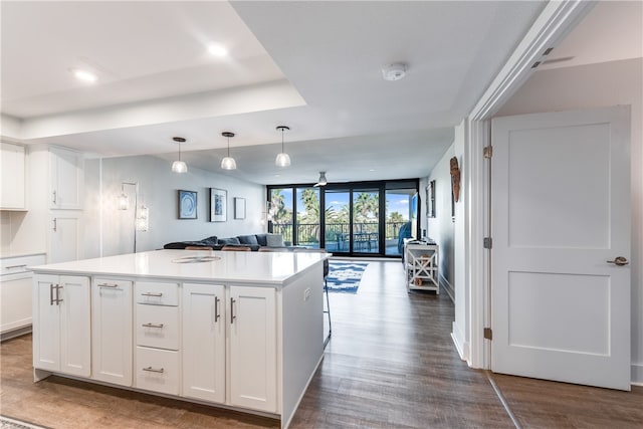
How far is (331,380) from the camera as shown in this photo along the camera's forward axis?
86.0 inches

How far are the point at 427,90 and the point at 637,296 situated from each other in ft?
7.22

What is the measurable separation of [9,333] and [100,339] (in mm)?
2063

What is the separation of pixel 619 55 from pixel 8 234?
6399mm

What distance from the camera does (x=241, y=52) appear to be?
1.91 metres

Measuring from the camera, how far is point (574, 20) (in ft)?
4.05

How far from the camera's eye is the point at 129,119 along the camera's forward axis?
2.74 m

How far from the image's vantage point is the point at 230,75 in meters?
2.23

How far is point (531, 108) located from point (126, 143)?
13.9 ft

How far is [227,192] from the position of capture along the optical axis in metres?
7.21

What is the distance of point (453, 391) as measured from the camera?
6.66ft

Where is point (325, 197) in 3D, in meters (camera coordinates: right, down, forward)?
(0.12, -0.56, 9.09)

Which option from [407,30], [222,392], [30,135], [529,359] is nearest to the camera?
[407,30]

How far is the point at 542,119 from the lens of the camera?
2148 mm

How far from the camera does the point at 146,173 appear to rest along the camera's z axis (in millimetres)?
4781

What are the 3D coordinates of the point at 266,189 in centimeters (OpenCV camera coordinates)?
(-192, -88, 962)

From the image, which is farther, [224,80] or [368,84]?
[224,80]

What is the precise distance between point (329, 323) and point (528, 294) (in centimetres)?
202

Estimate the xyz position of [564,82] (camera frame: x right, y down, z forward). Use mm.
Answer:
(1955, -1060, 2215)

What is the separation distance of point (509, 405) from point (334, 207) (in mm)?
7343

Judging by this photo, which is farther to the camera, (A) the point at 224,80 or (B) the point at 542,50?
(A) the point at 224,80

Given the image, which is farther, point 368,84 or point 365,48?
point 368,84

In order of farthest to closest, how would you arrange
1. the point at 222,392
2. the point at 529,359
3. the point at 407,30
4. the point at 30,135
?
the point at 30,135, the point at 529,359, the point at 222,392, the point at 407,30
